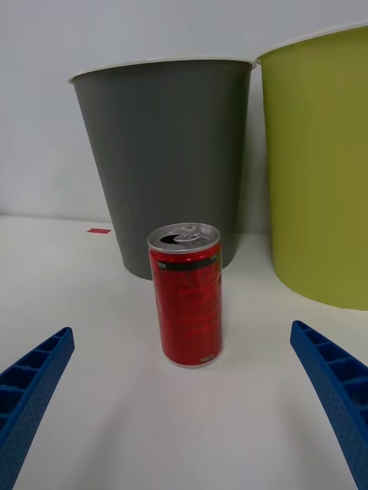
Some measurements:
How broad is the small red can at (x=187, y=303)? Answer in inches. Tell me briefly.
Roughly 1.9 inches.
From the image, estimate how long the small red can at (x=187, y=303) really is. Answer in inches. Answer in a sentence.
I'd put the small red can at (x=187, y=303) at 4.5 inches.
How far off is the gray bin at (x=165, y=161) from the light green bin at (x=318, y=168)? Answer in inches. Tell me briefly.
Somewhere around 5.4 inches.
